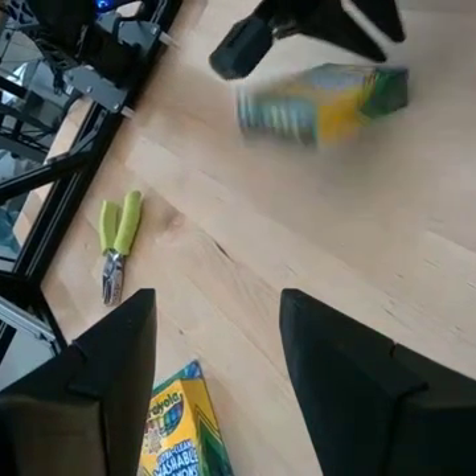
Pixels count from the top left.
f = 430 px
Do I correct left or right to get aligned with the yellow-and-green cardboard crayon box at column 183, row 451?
Left.
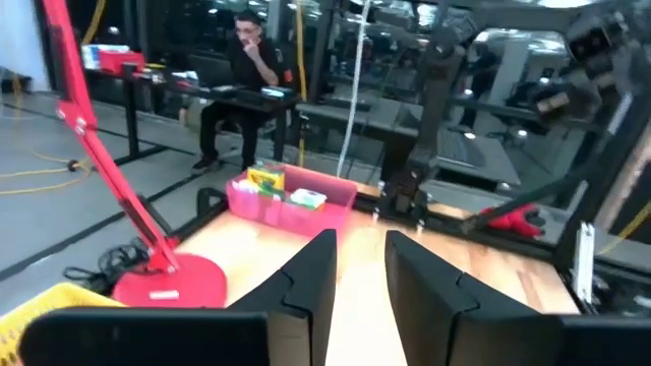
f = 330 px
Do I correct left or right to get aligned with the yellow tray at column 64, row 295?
Left.
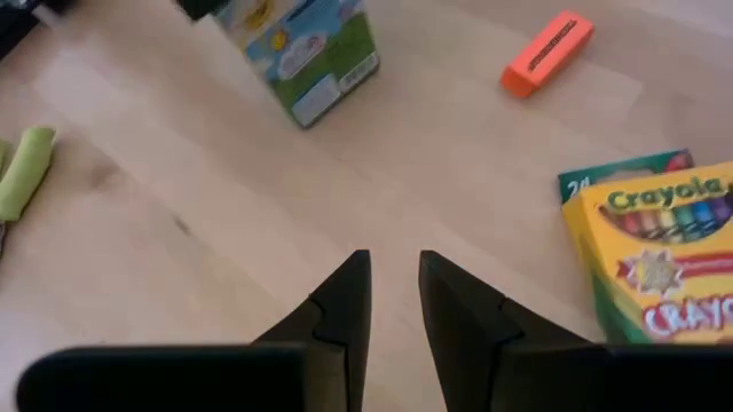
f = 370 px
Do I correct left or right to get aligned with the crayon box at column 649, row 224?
Right.
